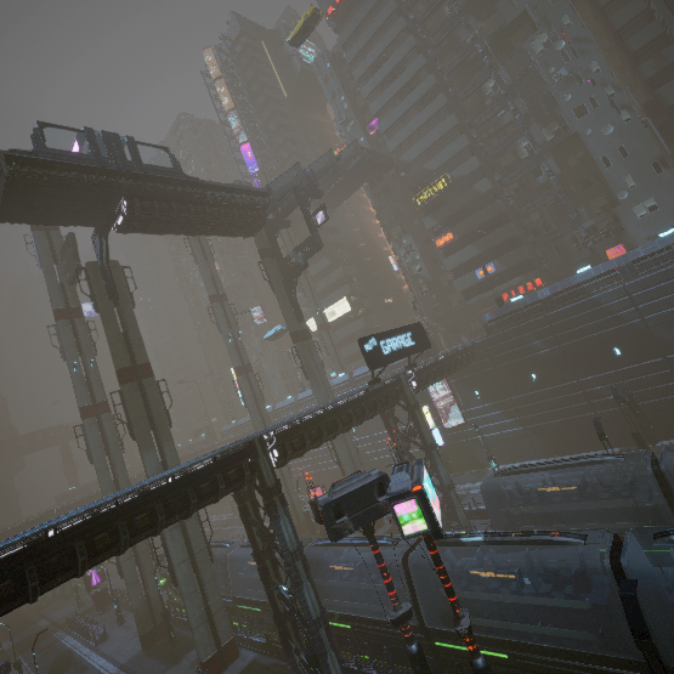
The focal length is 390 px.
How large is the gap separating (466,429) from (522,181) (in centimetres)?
2894

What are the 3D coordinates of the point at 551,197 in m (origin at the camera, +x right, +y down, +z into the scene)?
(22.89, -15.03, 41.56)

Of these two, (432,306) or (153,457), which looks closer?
(153,457)

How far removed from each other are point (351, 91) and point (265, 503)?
5948 cm

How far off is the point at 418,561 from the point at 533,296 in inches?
1025

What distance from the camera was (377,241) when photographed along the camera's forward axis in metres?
73.7

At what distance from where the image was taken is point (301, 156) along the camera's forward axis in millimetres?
67721

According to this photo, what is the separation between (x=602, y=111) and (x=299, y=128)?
159ft

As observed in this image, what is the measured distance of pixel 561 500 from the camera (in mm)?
19961

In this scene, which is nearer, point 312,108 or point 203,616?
point 203,616

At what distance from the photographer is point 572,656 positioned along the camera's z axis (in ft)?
44.7

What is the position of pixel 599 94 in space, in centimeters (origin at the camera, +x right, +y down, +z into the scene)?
(2648, -2467, 3896)

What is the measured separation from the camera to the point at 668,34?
35603mm

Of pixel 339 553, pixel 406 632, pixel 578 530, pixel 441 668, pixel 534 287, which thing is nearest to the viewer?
pixel 406 632

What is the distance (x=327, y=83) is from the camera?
190 feet

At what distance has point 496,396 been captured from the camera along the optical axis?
38535 millimetres

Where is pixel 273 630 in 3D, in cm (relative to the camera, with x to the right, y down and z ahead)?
(-409, 1867, 2574)

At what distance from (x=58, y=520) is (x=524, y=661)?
1698cm

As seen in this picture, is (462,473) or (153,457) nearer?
(153,457)

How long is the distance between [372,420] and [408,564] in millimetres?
31155

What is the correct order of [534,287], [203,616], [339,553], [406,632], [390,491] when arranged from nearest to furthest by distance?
1. [390,491]
2. [406,632]
3. [203,616]
4. [339,553]
5. [534,287]

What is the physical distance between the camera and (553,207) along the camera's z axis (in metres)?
44.6

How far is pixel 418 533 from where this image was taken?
11.4 meters
